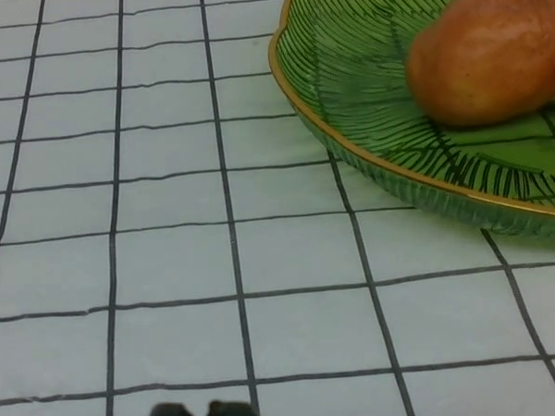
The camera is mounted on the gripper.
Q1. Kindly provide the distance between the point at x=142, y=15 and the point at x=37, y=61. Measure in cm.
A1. Estimated: 7 centimetres.

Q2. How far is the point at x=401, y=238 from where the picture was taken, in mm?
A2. The depth is 333 millimetres.

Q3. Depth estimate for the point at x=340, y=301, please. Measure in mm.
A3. Estimated at 307 millimetres.

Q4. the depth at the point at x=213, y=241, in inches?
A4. Looks like 13 inches.

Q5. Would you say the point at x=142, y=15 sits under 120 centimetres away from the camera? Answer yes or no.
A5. yes

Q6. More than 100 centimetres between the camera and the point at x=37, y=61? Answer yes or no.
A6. no

